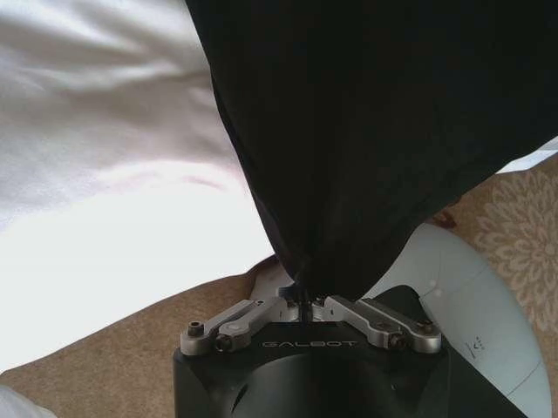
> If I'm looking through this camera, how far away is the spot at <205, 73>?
about 9.1 inches
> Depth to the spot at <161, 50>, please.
about 8.4 inches
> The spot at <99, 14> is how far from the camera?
about 7.7 inches
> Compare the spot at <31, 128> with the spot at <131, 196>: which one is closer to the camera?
the spot at <31, 128>
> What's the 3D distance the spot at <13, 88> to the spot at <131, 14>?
about 3.0 inches
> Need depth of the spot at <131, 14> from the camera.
about 8.0 inches
